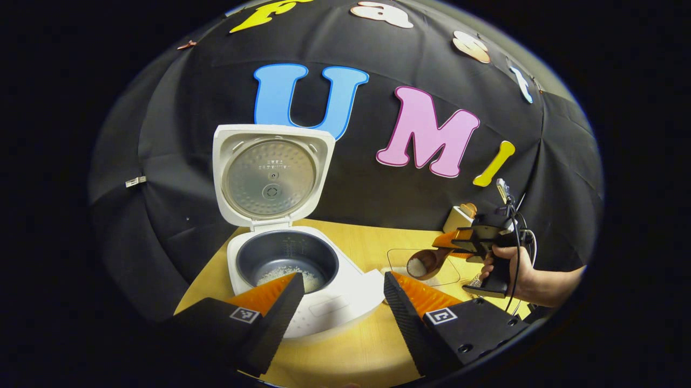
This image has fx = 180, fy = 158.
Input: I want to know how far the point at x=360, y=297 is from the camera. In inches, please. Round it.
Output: around 8 in
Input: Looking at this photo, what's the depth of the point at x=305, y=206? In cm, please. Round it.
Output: around 41 cm
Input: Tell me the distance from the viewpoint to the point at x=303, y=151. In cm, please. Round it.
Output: around 32 cm
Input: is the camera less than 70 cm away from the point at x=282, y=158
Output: yes
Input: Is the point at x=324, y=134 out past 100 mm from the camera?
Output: yes
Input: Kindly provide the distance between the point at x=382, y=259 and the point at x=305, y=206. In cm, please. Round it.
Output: around 35 cm
